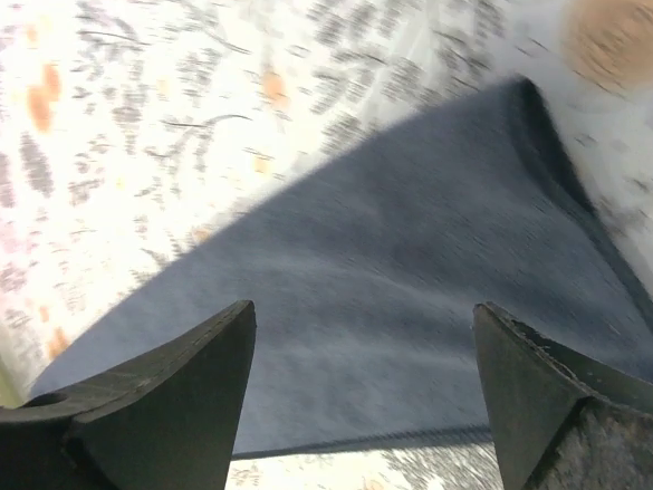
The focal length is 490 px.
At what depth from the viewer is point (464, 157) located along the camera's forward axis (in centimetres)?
18.1

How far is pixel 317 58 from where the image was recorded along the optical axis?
22.0 centimetres

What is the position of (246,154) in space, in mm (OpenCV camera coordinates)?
(-43, -49, 269)

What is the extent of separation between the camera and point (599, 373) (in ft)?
0.273

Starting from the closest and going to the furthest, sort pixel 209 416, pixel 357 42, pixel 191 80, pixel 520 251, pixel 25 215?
1. pixel 209 416
2. pixel 520 251
3. pixel 357 42
4. pixel 191 80
5. pixel 25 215

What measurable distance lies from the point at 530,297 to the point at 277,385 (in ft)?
0.598

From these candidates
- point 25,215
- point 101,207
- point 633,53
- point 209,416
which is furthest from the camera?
point 25,215

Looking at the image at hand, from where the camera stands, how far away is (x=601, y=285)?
0.163 meters

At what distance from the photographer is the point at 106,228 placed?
1.304 ft

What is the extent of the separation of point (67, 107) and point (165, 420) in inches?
14.47

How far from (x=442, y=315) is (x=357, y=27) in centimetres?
13.0

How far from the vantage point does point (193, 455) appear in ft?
0.324

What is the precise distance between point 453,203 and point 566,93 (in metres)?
0.057

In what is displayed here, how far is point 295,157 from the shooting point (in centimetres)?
24.7

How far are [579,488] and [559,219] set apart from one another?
11.2 centimetres

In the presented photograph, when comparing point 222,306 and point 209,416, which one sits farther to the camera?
point 222,306

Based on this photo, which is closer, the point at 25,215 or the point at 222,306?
the point at 222,306

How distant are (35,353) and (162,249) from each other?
377mm

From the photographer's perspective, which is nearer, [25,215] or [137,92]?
[137,92]

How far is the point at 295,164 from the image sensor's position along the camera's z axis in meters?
0.248

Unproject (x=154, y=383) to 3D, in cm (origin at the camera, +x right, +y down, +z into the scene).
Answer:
(-2.9, 2.4, 8.4)

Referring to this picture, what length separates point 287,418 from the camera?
0.314 metres

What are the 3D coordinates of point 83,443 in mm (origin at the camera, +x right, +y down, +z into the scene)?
(-30, 25, 62)
